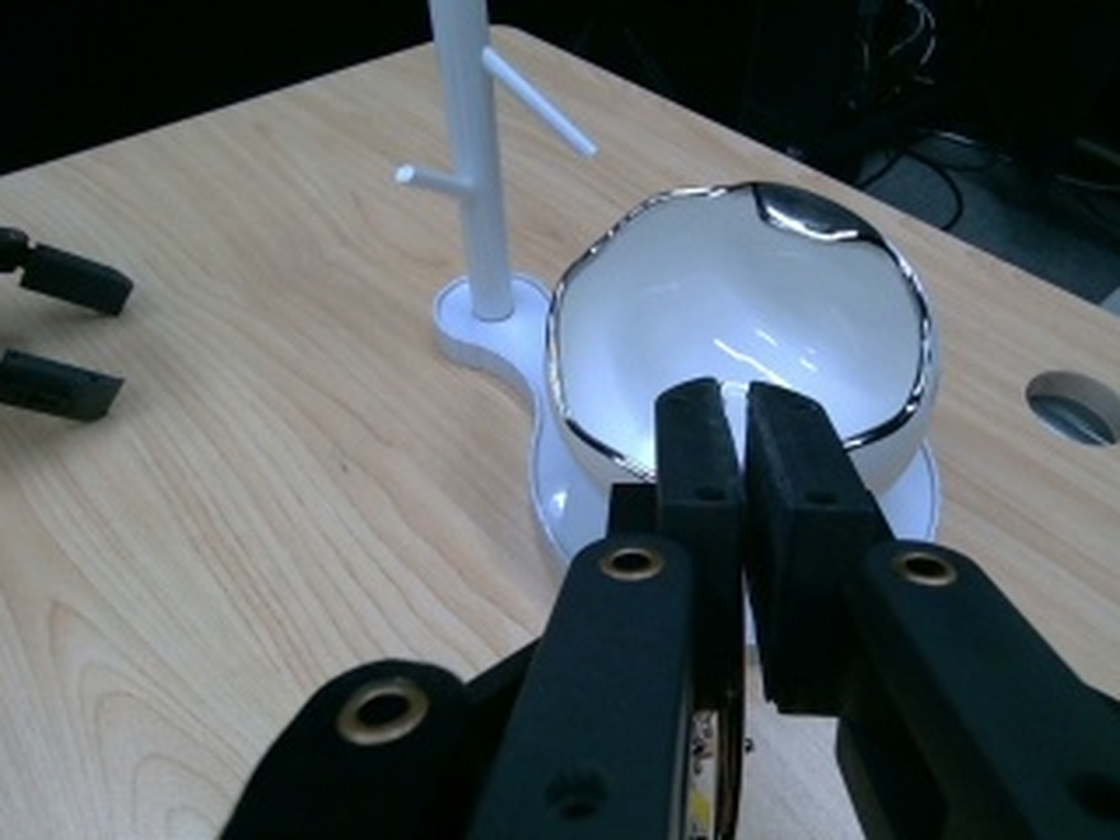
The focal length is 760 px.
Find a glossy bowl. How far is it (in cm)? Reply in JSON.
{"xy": [740, 288], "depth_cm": 31.4}
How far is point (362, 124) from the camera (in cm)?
51.7
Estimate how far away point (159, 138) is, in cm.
49.3
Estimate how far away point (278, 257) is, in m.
0.416
